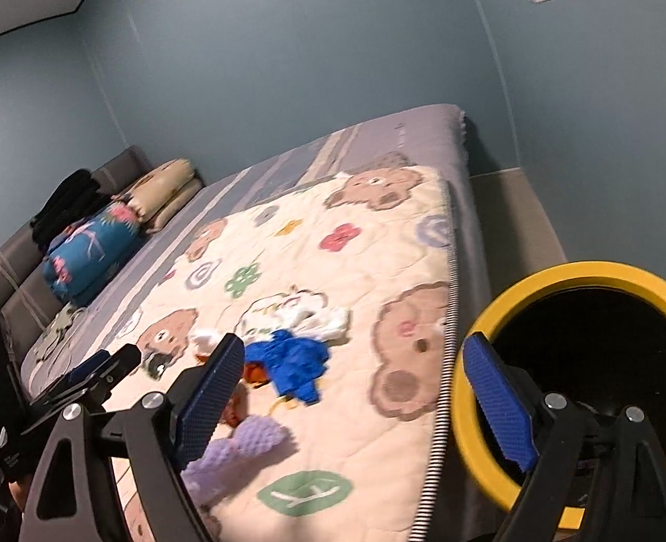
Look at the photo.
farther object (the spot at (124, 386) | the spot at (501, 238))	spot at (501, 238)
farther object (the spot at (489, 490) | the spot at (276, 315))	spot at (276, 315)
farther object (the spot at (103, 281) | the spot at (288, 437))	spot at (103, 281)
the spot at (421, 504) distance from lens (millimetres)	200
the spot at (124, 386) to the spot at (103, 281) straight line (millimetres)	1175
